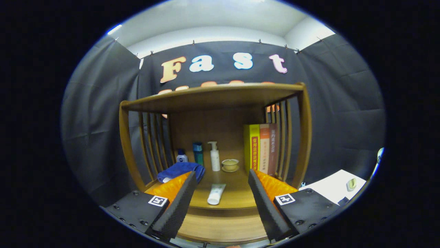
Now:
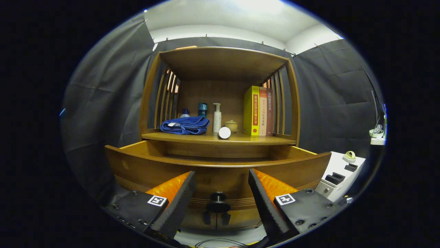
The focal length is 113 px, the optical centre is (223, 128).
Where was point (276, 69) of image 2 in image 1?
[284, 98]
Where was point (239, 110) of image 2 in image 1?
[239, 144]
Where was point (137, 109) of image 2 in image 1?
[135, 141]
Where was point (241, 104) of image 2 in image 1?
[242, 136]
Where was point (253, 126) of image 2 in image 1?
hidden
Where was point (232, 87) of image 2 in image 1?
[229, 116]
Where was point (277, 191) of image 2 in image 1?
on the gripper
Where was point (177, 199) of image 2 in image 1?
on the gripper
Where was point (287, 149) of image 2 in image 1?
hidden
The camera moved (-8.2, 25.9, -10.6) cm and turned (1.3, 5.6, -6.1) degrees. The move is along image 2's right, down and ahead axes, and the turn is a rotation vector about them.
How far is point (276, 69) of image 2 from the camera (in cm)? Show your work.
Match in image 1: (284, 98)
Lens distortion: too large to triangulate
Depth ≈ 46.2 cm
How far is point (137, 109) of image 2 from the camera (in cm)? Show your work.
Match in image 1: (135, 141)
Lens distortion: too large to triangulate
Depth ≈ 80.8 cm
